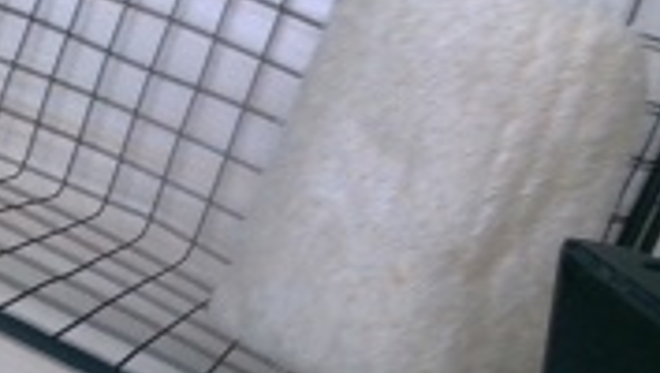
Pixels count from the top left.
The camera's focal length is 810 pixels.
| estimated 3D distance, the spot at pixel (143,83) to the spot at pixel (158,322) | 6 centimeters |
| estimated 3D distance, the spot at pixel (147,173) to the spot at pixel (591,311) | 14 centimeters |
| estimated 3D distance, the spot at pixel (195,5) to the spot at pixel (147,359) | 9 centimeters |
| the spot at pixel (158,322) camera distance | 21 centimeters |
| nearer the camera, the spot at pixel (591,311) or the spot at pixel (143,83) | the spot at pixel (591,311) |
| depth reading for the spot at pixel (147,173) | 21 centimeters |
